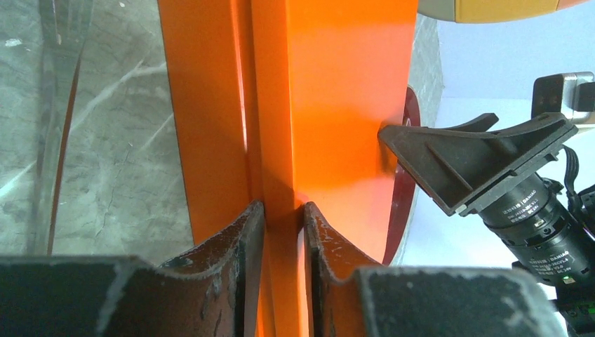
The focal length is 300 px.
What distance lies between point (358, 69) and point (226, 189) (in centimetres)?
10.1

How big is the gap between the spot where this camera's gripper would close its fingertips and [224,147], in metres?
0.040

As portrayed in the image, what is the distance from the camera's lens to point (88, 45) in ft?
0.410

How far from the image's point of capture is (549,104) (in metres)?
0.259

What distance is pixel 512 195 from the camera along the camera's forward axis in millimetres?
238

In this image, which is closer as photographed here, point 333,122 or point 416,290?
point 416,290

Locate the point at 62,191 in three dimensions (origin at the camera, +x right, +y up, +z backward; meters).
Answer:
(-0.098, -0.009, -0.126)

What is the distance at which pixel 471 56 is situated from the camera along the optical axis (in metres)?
0.728

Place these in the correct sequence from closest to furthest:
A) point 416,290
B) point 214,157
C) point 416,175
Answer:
1. point 416,290
2. point 214,157
3. point 416,175

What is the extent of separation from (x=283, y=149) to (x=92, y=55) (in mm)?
90

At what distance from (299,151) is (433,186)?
5.79 inches

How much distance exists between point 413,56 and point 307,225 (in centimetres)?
53.5

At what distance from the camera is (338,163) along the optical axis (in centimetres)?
17.4

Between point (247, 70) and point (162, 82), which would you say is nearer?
point (247, 70)

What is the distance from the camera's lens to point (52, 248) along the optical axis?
0.126 m

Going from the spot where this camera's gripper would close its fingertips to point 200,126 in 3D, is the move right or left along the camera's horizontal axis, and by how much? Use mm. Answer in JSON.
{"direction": "left", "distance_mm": 41}

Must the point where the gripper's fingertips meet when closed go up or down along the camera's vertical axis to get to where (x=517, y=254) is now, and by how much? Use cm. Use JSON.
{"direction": "down", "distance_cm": 5.7}

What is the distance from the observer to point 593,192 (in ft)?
0.793

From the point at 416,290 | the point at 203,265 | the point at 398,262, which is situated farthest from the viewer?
the point at 398,262

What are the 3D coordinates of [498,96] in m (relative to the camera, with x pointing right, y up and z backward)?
(0.559, 0.205, -0.831)

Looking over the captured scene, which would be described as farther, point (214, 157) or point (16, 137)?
point (214, 157)

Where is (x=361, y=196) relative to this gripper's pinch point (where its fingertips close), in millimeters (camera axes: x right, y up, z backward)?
(54, -2, -74)

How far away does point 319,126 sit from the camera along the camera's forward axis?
0.146m

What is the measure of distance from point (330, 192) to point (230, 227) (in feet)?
0.256

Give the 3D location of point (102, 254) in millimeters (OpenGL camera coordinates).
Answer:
(-96, -41, -148)

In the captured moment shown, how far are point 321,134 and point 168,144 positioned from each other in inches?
3.29

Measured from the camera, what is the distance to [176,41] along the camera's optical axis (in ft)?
0.468
